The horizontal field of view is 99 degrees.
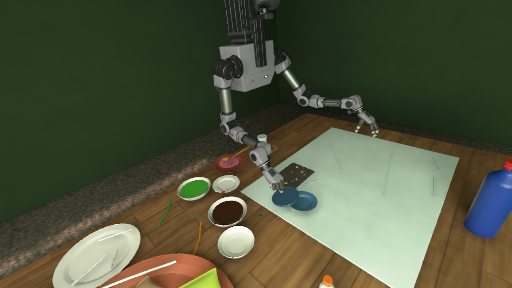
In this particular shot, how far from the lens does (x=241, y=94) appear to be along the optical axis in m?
4.284

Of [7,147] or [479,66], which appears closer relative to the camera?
[7,147]

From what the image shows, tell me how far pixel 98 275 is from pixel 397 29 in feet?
13.253

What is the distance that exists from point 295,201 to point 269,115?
341.3 cm

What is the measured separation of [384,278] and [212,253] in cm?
70.9

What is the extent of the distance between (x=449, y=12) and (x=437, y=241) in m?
3.054

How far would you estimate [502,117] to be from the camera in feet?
8.773

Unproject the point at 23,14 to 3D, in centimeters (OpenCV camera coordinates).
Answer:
(-222.4, -123.9, 208.7)

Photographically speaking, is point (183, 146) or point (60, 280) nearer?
point (60, 280)

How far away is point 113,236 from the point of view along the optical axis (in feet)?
3.743

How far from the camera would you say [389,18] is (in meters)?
3.071

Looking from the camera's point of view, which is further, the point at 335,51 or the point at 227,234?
the point at 335,51

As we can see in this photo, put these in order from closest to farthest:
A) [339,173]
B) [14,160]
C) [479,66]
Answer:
[339,173] < [14,160] < [479,66]

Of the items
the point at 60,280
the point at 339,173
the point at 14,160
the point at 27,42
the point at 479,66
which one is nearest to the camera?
the point at 60,280

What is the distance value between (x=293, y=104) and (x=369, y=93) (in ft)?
5.347

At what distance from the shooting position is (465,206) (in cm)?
109.9

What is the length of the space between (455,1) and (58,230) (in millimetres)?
5058

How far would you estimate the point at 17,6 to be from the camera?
204.9cm

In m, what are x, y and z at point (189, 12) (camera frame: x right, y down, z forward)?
(-0.964, -1.907, 3.163)

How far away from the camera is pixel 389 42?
3182 mm

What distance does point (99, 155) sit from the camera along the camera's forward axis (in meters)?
2.856

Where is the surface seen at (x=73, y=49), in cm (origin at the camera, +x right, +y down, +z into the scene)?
(-200.9, -104.0, 240.1)

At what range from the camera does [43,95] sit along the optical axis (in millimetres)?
2334
